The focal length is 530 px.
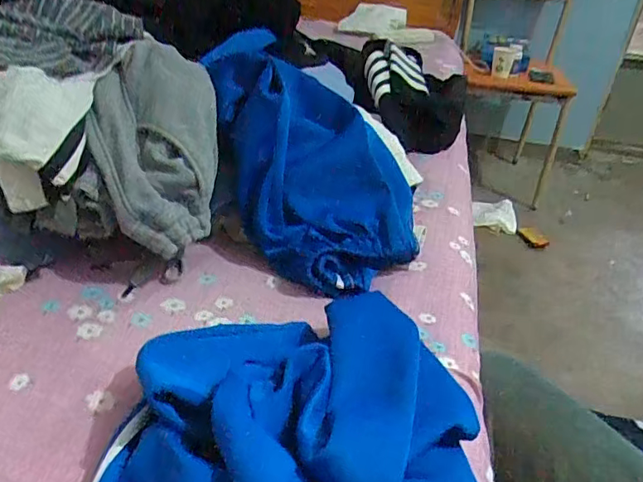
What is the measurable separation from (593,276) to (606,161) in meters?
0.971

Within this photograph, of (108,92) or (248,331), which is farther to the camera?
(108,92)

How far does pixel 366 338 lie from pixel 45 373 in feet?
1.001

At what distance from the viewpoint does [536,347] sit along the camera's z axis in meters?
1.369

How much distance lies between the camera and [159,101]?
24.18 inches

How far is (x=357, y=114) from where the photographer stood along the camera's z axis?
0.685 m

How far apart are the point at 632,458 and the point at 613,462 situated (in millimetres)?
17

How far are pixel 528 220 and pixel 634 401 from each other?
0.919 meters

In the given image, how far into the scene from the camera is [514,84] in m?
1.832

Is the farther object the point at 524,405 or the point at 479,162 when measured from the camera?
the point at 479,162

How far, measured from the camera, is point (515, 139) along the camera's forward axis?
2.324m

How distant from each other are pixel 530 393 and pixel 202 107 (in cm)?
48.0

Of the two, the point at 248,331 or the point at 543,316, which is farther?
the point at 543,316

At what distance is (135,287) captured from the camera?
600 mm

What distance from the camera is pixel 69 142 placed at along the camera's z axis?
1.827ft

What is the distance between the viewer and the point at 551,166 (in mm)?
2307

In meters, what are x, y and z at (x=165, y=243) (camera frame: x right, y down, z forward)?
(-0.172, 0.002, 0.581)

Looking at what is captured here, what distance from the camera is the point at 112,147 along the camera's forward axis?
586mm

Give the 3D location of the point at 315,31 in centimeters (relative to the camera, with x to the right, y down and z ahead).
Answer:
(-2.1, -70.1, 176.5)

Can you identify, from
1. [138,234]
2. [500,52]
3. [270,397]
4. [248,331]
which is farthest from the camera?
[500,52]

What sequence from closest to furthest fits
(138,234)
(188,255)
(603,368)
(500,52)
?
(138,234), (188,255), (603,368), (500,52)

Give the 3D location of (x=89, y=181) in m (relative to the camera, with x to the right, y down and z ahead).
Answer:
(-0.249, -0.064, 0.566)

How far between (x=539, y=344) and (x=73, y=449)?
1.224 metres
